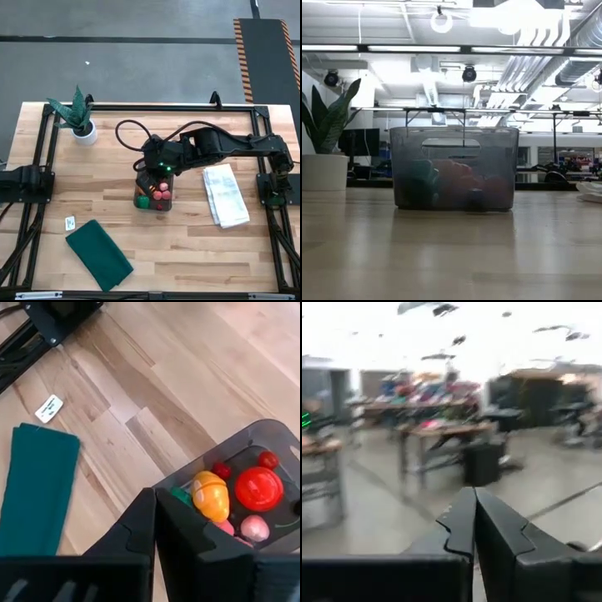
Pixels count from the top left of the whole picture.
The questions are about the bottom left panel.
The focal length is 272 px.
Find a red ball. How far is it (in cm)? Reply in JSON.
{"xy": [257, 487], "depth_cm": 32.1}
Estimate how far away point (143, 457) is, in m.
0.418
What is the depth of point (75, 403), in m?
0.475
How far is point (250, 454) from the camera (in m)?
0.372
